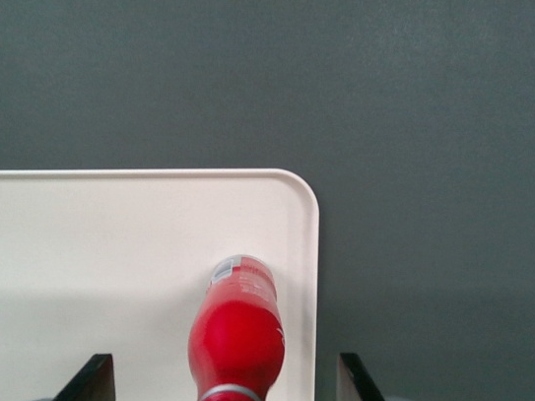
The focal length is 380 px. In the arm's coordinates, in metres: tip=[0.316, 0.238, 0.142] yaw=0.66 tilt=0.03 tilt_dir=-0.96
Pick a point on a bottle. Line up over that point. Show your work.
Bottle: at (235, 338)
Going straight down, the gripper lands at: (225, 337)
Offset right in the picture ≈ 0.005 m
Offset up in the picture ≈ -0.001 m
Picture right, in the arm's axes = (cos(yaw), sin(yaw)) = (cos(0.66), sin(0.66)) = (0.790, 0.613)
Picture up, in the arm's axes = (-sin(yaw), cos(yaw)) = (-0.613, 0.790)
Move = offset right * picture right + offset up * picture up = 0.005 * (0.790, 0.613) + (-0.001) * (-0.613, 0.790) = (0.005, 0.002) m
Target = tip + move = (0.316, 0.238) + (0.005, 0.002) = (0.321, 0.240) m
Distance to move = sqrt(0.005^2 + 0.002^2) = 0.005 m
Lined up already (within 0.02 m)? 0.005 < 0.02, so yes
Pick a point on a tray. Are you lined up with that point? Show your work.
Tray: at (56, 268)
Going straight down, the gripper lands at: (225, 337)
Offset right in the picture ≈ -0.144 m
Offset up in the picture ≈ 0.002 m
Picture right, in the arm's axes = (cos(yaw), sin(yaw)) = (cos(0.66), sin(0.66)) = (0.790, 0.613)
Picture up, in the arm's axes = (-sin(yaw), cos(yaw)) = (-0.613, 0.790)
Move = offset right * picture right + offset up * picture up = -0.144 * (0.790, 0.613) + 0.002 * (-0.613, 0.790) = (-0.115, -0.087) m
Target = tip + move = (0.316, 0.238) + (-0.115, -0.087) = (0.201, 0.151) m
Distance to move = sqrt((-0.115)^2 + (-0.087)^2) = 0.144 m
Lined up (within 0.02 m)? 0.144 >= 0.02, so no
